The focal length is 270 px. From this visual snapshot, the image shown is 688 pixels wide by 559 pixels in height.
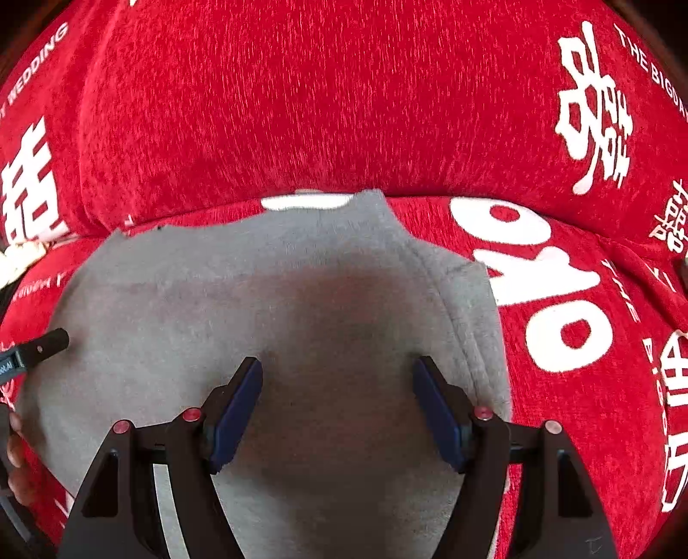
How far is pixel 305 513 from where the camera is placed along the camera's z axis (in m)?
0.088

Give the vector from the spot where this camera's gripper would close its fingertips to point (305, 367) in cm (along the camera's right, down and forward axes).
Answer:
(-1.8, 0.2, 0.3)

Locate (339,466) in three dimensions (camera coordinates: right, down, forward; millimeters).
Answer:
(0, 78, 101)

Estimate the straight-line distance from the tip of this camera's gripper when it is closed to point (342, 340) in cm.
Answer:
1.6

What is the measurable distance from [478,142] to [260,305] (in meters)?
0.215

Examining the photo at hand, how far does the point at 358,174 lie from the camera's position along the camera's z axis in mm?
216

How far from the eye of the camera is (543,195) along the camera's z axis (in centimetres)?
20.2

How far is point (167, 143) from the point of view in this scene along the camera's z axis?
0.179 m

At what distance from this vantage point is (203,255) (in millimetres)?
209

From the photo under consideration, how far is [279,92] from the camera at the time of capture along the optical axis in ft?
0.505

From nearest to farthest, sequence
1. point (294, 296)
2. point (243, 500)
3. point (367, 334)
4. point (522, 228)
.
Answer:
point (243, 500) < point (367, 334) < point (294, 296) < point (522, 228)

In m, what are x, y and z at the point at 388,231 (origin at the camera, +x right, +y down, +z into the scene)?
(0.037, -0.045, 0.190)

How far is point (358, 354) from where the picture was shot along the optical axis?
0.134m

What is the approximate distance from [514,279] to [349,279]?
0.137 meters

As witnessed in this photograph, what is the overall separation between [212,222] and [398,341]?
21.8 cm

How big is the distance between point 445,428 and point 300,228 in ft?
0.587

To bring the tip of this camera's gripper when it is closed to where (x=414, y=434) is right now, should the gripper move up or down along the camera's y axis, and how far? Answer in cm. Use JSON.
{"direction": "down", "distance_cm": 2.9}

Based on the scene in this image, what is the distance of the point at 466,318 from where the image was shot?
0.466 feet

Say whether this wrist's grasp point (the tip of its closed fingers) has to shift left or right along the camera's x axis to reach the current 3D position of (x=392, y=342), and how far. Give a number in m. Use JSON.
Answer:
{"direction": "right", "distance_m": 0.027}

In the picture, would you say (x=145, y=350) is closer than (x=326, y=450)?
No

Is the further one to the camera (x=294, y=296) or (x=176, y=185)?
(x=176, y=185)

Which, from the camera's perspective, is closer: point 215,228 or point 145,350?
point 145,350

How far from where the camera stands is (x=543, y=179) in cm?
18.5

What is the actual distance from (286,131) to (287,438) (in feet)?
0.693

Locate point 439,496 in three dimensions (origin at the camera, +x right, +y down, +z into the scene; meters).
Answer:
(0.046, 0.092, 0.087)

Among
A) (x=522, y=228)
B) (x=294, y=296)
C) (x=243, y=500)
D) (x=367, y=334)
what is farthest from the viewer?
(x=522, y=228)

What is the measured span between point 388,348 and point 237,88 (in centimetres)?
21.5
